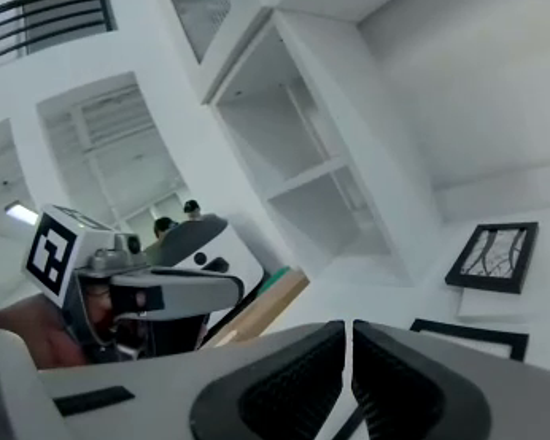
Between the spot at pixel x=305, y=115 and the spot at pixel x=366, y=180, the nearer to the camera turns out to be the spot at pixel x=366, y=180.
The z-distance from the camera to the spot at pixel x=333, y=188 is 65.9 cm.
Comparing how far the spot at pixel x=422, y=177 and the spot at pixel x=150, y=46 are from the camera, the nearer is the spot at pixel x=422, y=177.
